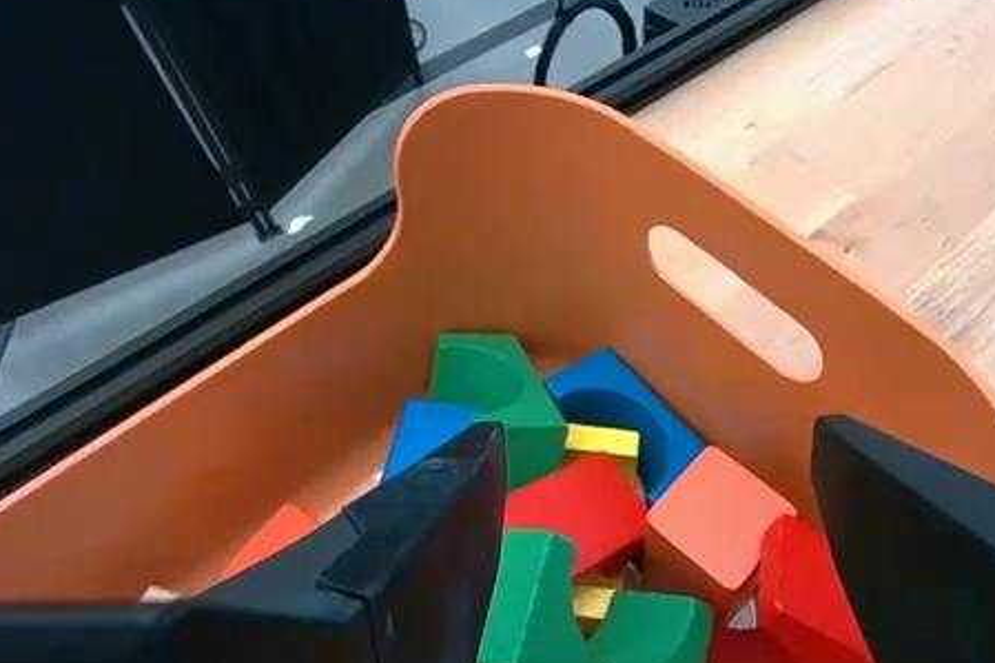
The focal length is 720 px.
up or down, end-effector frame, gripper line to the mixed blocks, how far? Down by 2.4 inches
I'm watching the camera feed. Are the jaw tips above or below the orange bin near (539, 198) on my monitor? Below
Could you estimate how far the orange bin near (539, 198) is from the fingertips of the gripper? 5.0 inches
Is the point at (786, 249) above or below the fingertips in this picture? Above
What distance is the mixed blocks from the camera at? 8.0 inches
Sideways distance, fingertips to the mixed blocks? Left by 0.5 inches
